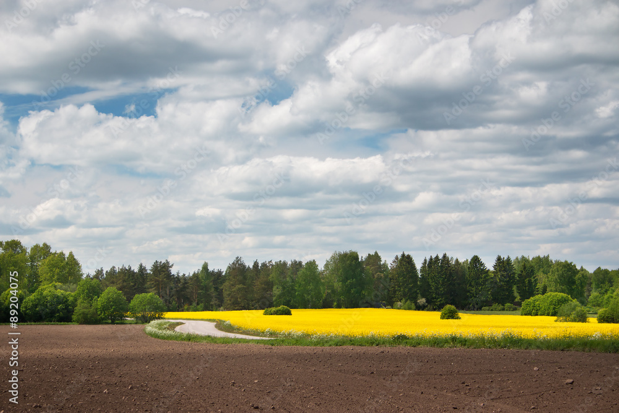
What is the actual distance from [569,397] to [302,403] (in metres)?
7.82

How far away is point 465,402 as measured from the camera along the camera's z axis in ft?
42.3

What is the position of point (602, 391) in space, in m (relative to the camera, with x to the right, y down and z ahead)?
(8.85, 5.57, 13.39)

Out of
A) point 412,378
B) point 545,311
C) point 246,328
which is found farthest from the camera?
point 545,311

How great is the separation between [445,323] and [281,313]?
2645cm

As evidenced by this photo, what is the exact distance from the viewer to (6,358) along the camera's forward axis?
1752 centimetres

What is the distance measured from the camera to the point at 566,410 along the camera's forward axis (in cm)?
1184

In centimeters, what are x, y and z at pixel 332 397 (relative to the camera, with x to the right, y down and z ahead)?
(69, 581, 1352)

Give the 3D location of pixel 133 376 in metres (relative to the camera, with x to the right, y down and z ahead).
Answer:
(-6.22, 6.02, 15.68)

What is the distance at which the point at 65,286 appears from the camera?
77.1m

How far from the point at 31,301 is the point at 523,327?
5771 centimetres

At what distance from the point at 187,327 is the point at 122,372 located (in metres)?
30.3

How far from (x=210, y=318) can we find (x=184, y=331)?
880 inches

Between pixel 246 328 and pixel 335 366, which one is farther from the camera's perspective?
pixel 246 328

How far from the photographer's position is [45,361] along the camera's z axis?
57.7 ft

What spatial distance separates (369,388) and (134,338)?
25.3 meters

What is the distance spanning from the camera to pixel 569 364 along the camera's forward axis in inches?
663

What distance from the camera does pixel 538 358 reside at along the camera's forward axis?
59.2 feet

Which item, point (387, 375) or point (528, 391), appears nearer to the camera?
point (528, 391)

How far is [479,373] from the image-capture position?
1600 centimetres

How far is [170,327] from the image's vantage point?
146 ft

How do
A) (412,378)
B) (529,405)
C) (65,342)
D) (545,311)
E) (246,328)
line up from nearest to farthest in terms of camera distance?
1. (529,405)
2. (412,378)
3. (65,342)
4. (246,328)
5. (545,311)
